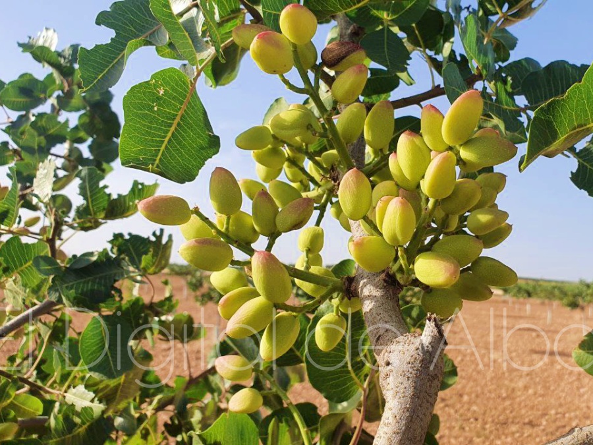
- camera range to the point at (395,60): 40 cm
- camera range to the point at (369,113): 31 cm
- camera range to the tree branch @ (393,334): 26 cm
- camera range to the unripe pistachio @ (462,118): 27 cm
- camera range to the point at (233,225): 31 cm
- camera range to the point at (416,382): 24 cm
